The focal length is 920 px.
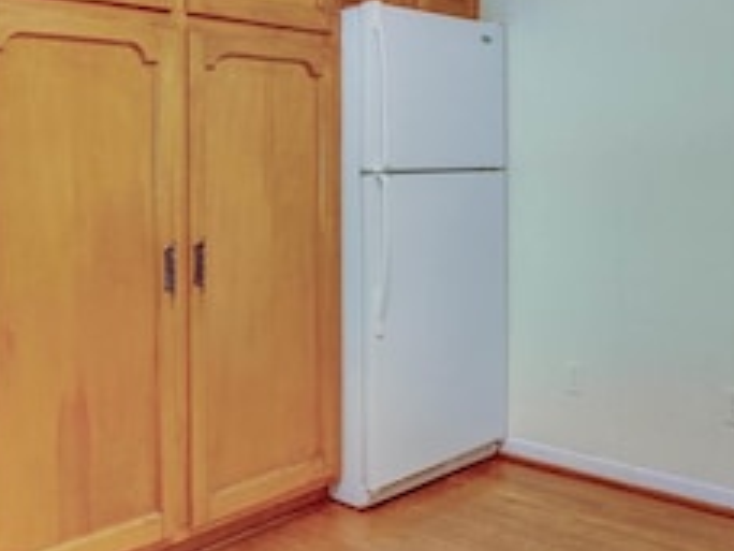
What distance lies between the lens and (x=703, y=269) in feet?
10.3

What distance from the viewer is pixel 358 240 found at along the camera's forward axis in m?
3.11

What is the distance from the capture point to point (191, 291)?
2.68 meters

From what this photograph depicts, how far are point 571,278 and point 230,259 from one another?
4.46ft

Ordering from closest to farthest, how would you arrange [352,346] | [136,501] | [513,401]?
[136,501], [352,346], [513,401]

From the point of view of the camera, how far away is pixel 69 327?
2394 mm

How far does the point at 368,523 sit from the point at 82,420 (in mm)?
1070

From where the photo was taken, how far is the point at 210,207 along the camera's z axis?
8.93ft

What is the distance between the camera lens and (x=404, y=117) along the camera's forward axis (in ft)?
10.2

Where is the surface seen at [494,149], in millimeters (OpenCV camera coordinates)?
(492, -495, 3527)

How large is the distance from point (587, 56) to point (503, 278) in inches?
36.0

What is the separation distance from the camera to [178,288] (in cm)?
265

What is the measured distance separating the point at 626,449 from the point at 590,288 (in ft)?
1.91

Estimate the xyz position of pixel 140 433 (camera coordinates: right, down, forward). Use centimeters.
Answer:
(-62, 42, 260)

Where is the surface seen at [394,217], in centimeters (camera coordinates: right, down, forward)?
(9, -21, 312)

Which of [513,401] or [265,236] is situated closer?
[265,236]

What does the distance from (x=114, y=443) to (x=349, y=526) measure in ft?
2.93

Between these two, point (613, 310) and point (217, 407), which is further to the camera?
point (613, 310)

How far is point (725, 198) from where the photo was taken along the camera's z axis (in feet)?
9.99

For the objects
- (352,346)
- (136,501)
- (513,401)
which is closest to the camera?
(136,501)

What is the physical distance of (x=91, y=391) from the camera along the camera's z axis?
2.47 metres

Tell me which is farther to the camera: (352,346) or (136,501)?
(352,346)

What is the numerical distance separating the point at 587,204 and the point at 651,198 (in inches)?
10.0
